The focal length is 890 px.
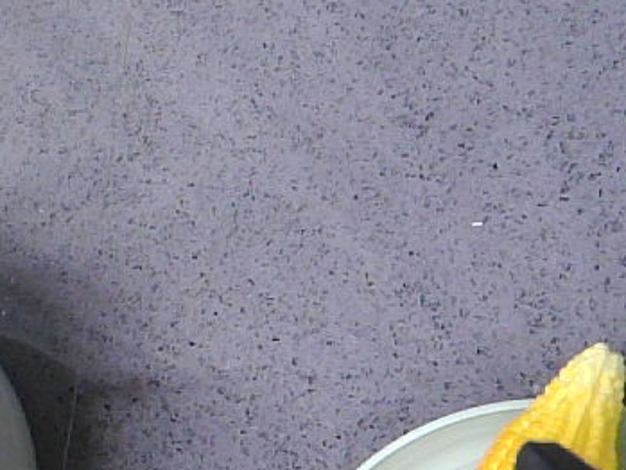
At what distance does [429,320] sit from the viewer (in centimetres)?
35.8

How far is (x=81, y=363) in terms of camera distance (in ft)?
1.360

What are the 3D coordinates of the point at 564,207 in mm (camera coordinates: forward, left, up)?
(358, -98, 10)

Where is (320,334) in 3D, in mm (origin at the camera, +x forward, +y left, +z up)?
(375, -3, -42)

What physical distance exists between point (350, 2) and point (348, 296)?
5.99 inches

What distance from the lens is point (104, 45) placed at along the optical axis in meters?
0.493

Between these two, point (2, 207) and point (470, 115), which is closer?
point (470, 115)

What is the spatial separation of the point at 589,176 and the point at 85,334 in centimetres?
23.6

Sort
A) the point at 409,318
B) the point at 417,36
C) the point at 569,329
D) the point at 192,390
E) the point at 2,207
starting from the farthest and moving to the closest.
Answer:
the point at 2,207
the point at 417,36
the point at 192,390
the point at 409,318
the point at 569,329

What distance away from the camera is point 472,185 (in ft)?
1.235

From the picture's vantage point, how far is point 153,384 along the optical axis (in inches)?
15.58

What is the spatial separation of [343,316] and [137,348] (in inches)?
3.99

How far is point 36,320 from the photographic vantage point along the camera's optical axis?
0.434 m

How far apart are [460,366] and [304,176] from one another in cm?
11.8

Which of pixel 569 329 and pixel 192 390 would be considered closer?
pixel 569 329

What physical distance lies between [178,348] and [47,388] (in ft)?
0.232

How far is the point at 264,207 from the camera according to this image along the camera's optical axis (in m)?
0.412

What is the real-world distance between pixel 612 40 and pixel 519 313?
0.122 metres

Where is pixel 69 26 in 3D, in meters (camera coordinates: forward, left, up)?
(0.510, 0.139, 0.119)

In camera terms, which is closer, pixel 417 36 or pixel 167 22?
pixel 417 36

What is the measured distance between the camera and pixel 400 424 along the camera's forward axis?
0.345 m

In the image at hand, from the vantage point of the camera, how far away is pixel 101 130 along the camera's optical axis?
0.470 meters

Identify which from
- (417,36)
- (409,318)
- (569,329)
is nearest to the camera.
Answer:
(569,329)
